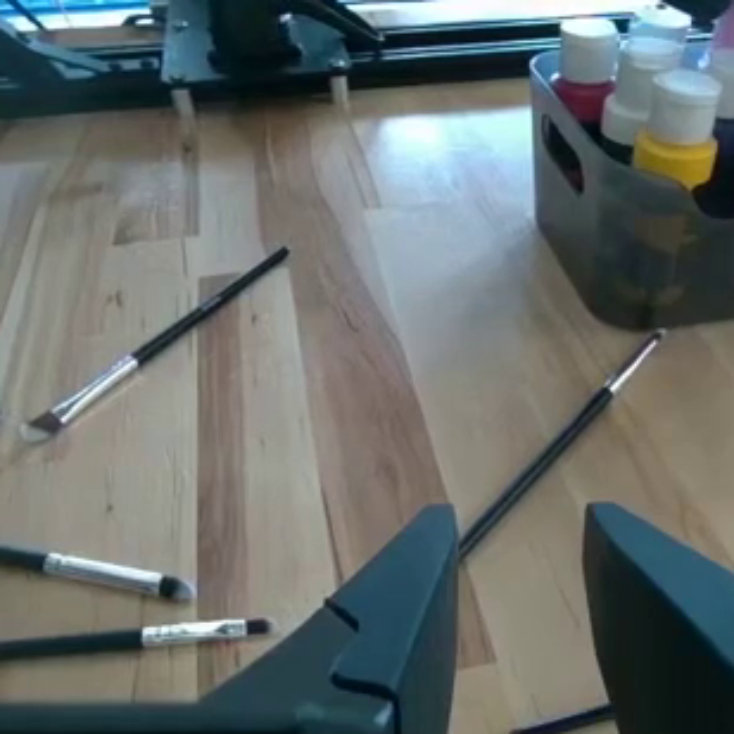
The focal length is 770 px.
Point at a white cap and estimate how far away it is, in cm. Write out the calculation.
Position in the image: (590, 34)
Opposite edges: (589, 20), (589, 81)
Size in the image = 81 - 20 = 61 px
Actual size ≈ 2.8 cm
Distance from the camera = focal length * actual size / size in the image = 770 * 2.8 / 61 = 35.3 cm
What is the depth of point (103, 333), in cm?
34.3
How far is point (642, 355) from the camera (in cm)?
33.6
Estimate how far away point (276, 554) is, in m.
0.259
